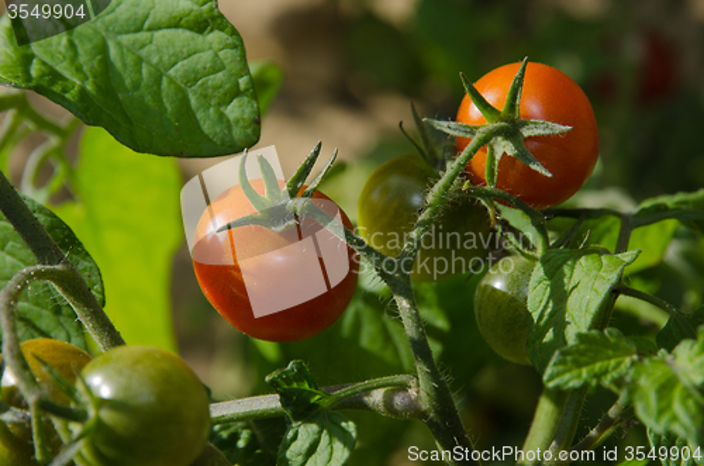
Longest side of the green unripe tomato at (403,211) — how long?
Around 2.7 cm
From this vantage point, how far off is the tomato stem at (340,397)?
Around 16.1 cm
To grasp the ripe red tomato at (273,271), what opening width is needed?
Around 2.9 cm
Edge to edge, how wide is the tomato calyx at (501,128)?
Around 2.4 cm
